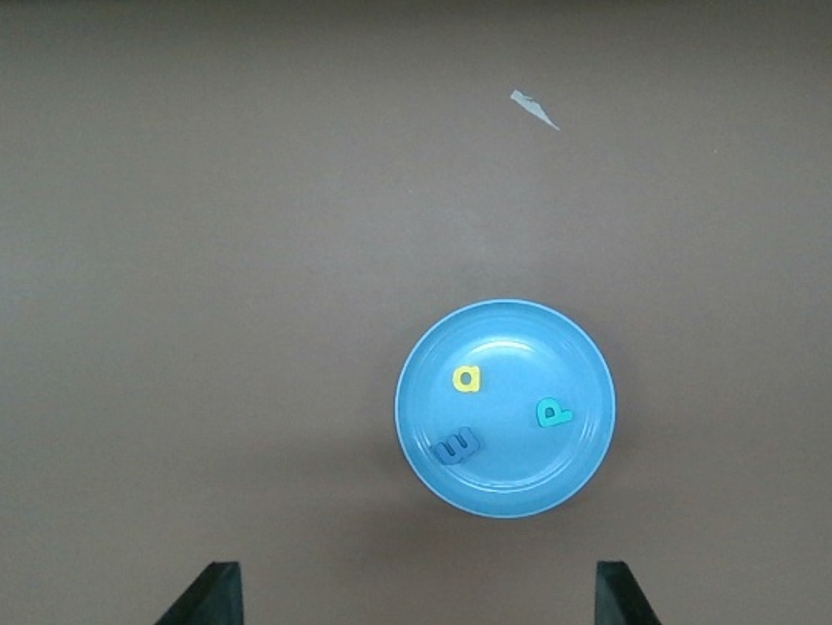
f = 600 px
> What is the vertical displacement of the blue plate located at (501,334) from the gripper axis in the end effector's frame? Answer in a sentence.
Jog 4.0 cm up.
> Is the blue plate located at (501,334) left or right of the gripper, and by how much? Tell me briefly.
Something like 4.9 cm to the right.
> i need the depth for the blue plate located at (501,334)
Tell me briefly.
Somewhere near 55.2 cm.
